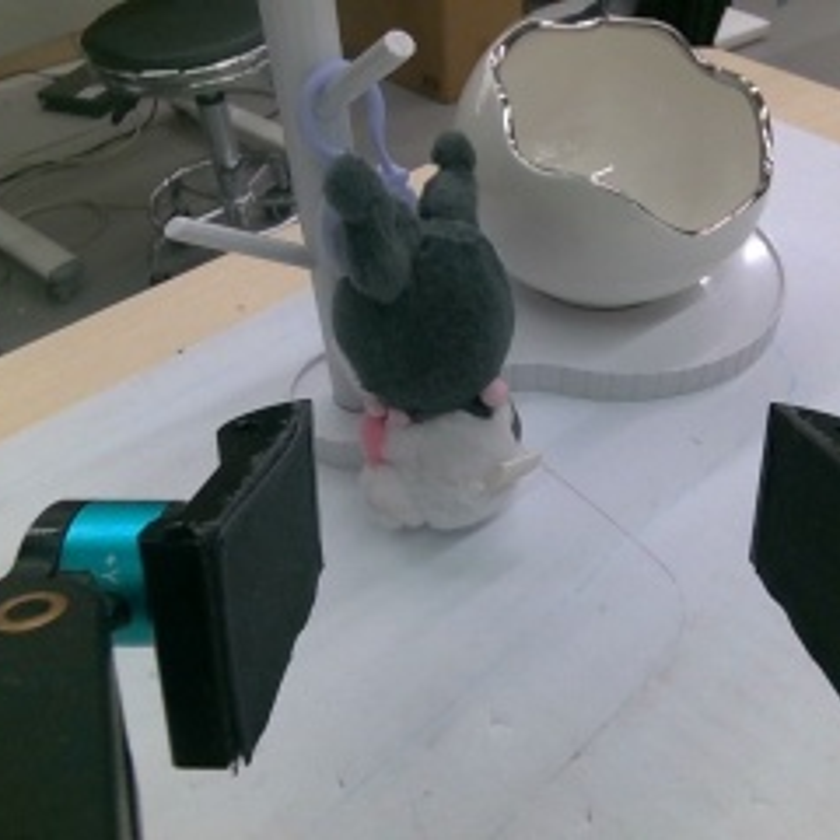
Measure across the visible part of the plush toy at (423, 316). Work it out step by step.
Actual size ≈ 10.7 cm
Endpoints: (401, 200), (463, 523)
Apparent size = √((463 - 401)² + (523 - 200)²) = 329 px
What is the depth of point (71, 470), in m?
0.295
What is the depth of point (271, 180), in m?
1.439
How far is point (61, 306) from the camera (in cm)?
135.5
